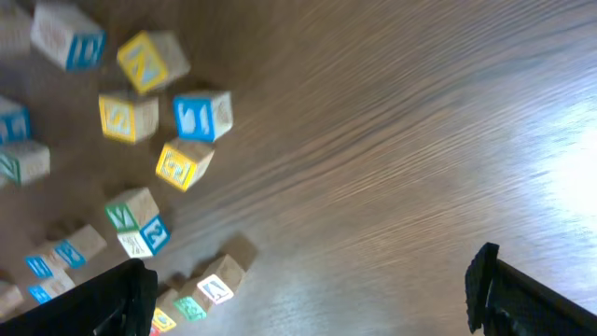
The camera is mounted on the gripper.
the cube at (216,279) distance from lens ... 28.8 centimeters
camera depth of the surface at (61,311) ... 6.1 centimeters
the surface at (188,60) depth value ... 23.4 centimeters
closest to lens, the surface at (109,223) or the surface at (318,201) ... The surface at (318,201)
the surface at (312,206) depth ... 26.3 centimeters
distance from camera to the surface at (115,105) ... 23.0 centimeters
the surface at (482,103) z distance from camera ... 19.9 centimeters
